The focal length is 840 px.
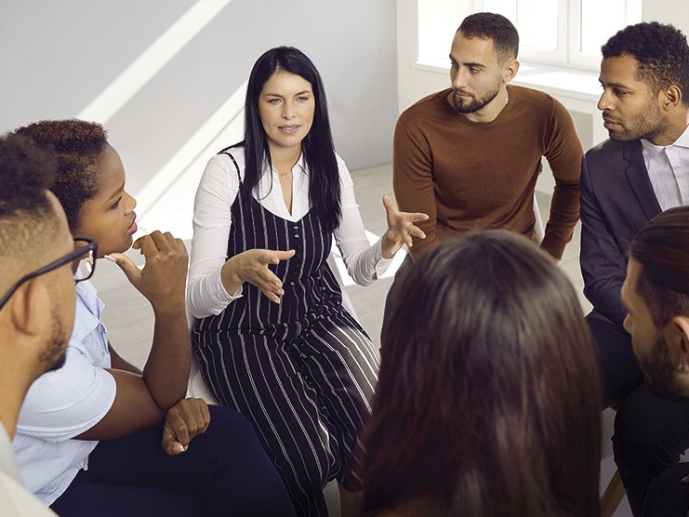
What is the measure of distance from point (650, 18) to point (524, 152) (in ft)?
4.40

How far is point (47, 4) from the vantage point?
4.14 m

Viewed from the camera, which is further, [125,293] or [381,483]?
[125,293]

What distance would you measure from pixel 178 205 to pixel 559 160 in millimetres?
2688

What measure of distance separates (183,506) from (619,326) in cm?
122

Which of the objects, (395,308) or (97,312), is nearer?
(395,308)

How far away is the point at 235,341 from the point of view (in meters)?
2.09

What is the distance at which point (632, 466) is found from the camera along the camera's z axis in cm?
200

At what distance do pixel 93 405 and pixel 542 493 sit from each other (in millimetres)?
910

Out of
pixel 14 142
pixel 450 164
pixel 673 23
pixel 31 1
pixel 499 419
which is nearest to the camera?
pixel 499 419

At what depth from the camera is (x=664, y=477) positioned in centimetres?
174

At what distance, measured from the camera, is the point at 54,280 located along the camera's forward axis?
43.3 inches

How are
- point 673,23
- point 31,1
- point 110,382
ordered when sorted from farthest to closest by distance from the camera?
point 31,1 > point 673,23 > point 110,382

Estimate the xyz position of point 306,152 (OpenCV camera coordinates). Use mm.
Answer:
(-105, -292, 2318)

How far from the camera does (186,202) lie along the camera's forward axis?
4791 millimetres

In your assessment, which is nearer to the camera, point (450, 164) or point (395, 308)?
point (395, 308)

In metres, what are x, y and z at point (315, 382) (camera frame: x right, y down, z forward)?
(-0.07, 0.30, 2.05)

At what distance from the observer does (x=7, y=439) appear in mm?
1019

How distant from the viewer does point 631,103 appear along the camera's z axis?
223cm

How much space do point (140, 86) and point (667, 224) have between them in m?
3.55

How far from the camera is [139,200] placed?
15.2 feet

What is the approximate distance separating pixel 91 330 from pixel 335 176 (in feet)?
2.79

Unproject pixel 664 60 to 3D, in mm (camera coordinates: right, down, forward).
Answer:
(853, -527, 2224)
